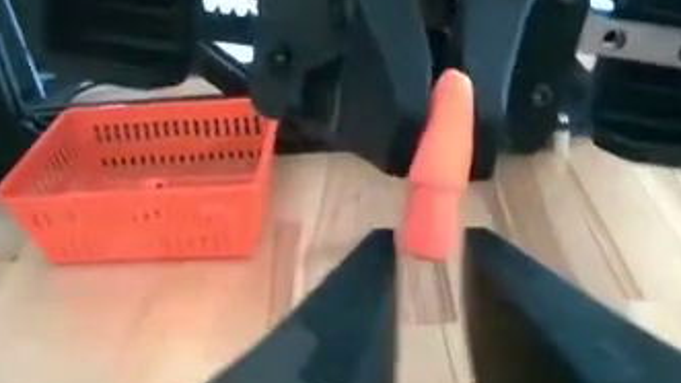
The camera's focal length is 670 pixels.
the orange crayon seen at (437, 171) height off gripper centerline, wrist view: 1.1 centimeters up
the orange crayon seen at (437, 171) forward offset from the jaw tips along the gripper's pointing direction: 0.9 centimeters
